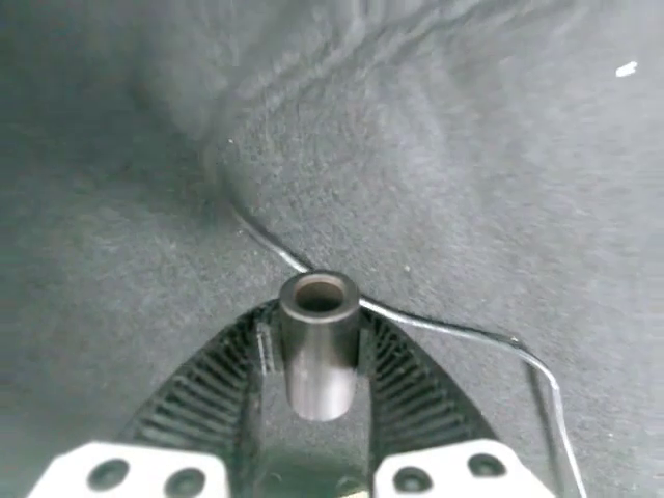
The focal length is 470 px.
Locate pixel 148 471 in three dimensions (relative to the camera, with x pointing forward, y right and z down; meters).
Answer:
(0.073, -0.030, 0.034)

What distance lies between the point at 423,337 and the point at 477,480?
0.124m

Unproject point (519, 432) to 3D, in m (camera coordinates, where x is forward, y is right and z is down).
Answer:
(0.228, 0.085, 0.089)

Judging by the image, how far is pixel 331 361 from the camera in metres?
0.119

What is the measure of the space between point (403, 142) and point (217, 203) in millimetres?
67

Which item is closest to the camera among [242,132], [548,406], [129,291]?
[242,132]

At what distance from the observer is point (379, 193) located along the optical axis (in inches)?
6.36

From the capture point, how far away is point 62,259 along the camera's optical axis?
178mm

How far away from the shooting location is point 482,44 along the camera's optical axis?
0.440ft

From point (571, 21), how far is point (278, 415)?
0.637 feet

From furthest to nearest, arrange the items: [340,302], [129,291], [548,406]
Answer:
[548,406] > [129,291] > [340,302]

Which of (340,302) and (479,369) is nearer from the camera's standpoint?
(340,302)

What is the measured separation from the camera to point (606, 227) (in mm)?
167

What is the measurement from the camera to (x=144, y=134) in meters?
0.150

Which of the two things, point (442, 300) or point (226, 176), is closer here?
point (226, 176)

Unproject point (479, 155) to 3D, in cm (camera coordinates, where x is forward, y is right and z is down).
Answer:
(15.3, 4.4, -3.1)

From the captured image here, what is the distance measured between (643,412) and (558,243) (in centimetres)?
11.1

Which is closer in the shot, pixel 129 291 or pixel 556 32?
pixel 556 32

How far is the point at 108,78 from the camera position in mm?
140

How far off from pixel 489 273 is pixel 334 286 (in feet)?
0.266

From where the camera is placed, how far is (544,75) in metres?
0.138

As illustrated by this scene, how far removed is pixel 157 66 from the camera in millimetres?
138

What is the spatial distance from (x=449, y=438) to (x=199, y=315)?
0.433 feet
